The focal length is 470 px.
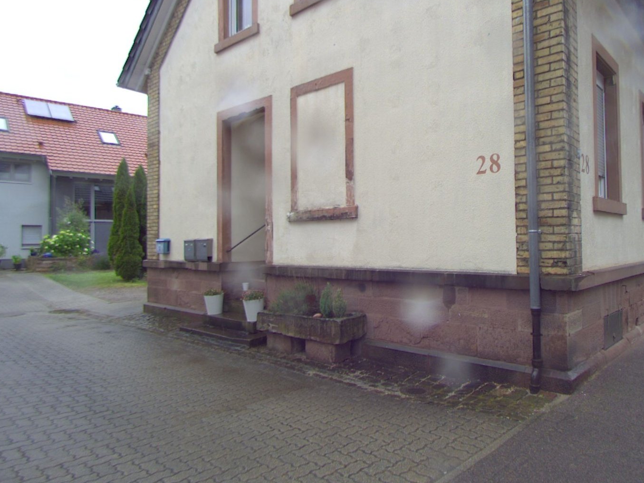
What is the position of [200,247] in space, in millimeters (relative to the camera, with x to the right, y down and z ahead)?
(-2313, 113, 9297)

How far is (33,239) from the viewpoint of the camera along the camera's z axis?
26.5 metres

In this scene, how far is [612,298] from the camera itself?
5.57 meters

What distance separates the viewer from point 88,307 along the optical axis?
12.6 metres

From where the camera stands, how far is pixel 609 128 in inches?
244

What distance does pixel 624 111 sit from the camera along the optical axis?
628cm

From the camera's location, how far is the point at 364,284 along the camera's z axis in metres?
6.43

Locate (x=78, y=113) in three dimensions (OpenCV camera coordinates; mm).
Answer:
(-15302, -7793, 31109)

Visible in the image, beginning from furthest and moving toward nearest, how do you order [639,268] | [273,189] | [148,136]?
1. [148,136]
2. [273,189]
3. [639,268]

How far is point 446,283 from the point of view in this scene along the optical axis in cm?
548

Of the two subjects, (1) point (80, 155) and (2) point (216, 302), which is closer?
(2) point (216, 302)

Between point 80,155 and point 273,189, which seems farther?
point 80,155

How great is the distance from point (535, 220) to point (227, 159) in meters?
6.05

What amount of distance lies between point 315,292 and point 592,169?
3.92m

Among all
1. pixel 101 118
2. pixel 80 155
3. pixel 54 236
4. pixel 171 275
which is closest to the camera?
pixel 171 275

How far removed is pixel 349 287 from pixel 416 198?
159 centimetres

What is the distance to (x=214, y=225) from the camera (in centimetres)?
914

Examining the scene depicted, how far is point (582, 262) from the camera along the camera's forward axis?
186 inches

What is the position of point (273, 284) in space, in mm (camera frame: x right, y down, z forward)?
(-763, 665, 7810)

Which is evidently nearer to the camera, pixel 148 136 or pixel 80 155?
pixel 148 136

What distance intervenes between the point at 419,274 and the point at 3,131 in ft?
92.0

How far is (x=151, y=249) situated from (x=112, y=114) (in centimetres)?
2565

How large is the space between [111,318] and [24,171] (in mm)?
22952
